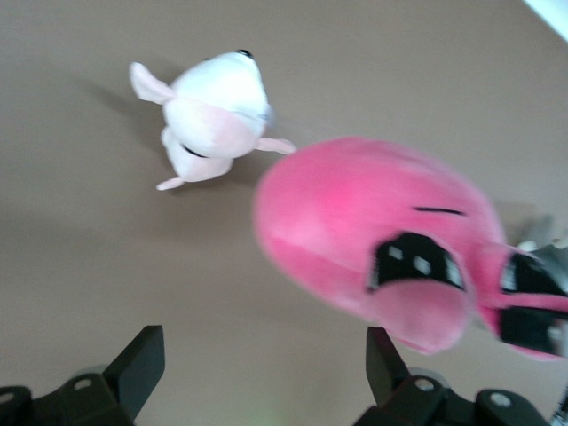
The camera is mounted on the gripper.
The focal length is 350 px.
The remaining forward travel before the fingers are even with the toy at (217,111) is 16.8 cm.
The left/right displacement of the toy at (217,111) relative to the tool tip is 5.4 cm left.
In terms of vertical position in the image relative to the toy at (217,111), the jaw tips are further down.
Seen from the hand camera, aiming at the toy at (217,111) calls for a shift up.
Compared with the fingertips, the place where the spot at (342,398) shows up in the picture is lower.
